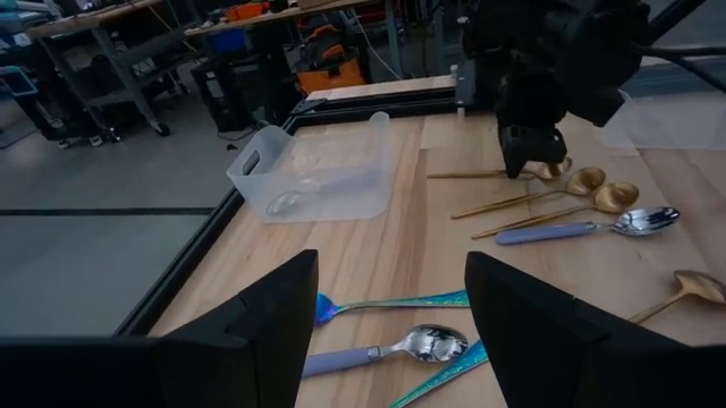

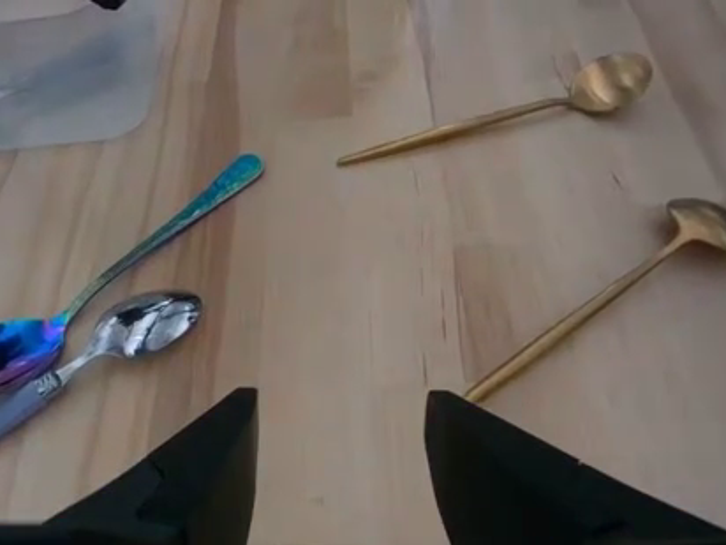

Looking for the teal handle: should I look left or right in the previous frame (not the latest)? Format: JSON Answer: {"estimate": "right"}
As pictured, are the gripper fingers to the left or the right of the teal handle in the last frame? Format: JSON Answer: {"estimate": "right"}
